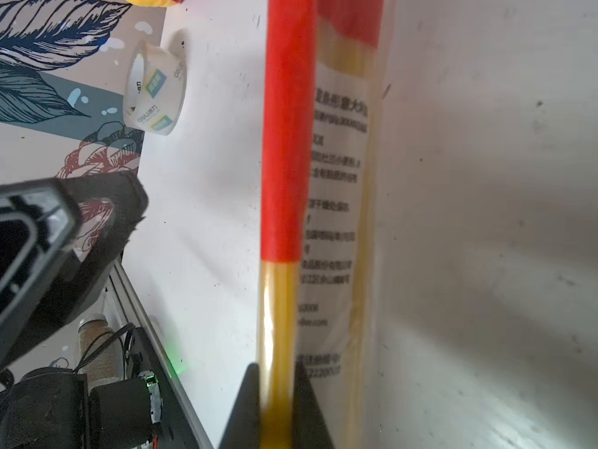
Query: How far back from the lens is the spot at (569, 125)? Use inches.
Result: around 4.4 in
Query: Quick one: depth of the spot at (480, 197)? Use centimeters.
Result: around 13.0 cm
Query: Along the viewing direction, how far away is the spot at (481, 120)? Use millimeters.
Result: around 131 mm
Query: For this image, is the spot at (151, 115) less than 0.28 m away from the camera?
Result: no
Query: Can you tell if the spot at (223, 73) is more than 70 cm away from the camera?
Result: no
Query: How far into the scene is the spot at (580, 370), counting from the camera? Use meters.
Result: around 0.110 m
